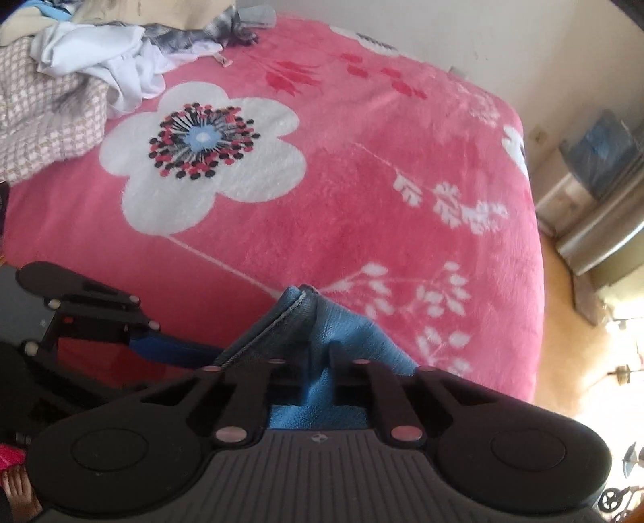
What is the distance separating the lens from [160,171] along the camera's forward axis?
0.259 m

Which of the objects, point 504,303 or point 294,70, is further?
point 294,70

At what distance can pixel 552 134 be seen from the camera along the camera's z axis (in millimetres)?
1009

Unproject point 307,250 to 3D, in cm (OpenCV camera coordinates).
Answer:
(-1.0, -2.2, 25.5)

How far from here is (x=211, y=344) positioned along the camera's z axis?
0.680 feet

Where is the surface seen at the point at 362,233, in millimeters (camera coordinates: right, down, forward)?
(40, -39, 275)

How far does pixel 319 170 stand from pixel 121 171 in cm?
21.2

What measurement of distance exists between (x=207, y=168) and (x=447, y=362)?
289mm

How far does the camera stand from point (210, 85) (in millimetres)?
334

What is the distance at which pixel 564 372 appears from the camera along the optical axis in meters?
0.894

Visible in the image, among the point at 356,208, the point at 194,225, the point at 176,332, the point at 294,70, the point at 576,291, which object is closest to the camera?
the point at 176,332

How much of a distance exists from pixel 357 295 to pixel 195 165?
0.203 m

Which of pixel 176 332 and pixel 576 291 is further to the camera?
pixel 576 291

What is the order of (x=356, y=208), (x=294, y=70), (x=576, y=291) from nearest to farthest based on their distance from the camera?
(x=356, y=208)
(x=294, y=70)
(x=576, y=291)

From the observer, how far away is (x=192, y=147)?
281 mm

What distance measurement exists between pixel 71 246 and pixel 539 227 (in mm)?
1687

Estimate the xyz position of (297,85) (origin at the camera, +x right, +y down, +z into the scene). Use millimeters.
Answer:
(-33, -280, 376)

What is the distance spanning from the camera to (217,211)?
0.255 meters

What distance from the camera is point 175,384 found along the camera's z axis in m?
0.074

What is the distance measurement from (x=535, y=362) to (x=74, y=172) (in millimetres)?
548

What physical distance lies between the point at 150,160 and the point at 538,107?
5.051ft

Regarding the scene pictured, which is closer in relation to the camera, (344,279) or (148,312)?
(148,312)

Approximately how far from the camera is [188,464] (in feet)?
0.144
